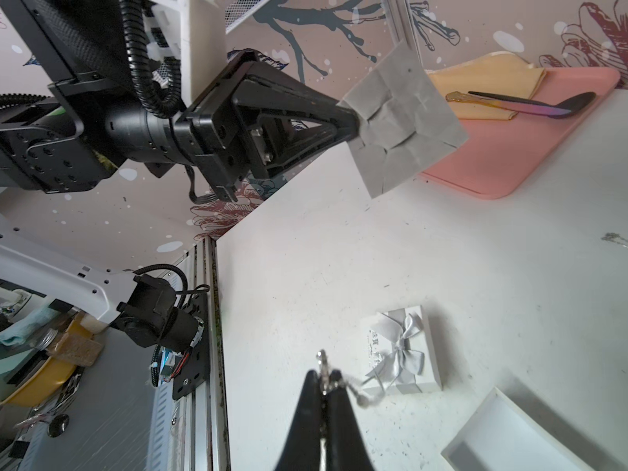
the depth at pixel column 427, row 234? No need to be exact. Spell it out. thirty-eight centimetres
pixel column 493, row 291 further from lens than pixel column 499, row 409
(Y/N) Y
What's the length of the vector from pixel column 493, row 291 to pixel column 478, row 451? No need to be exact. Spell it out. fifteen centimetres
Which is closest to the camera between pixel column 596, row 320 and pixel column 83, row 278? pixel column 596, row 320
So how far away from us is pixel column 478, row 451 in this picture? No need to be exact. Spell it out. twenty-three centimetres
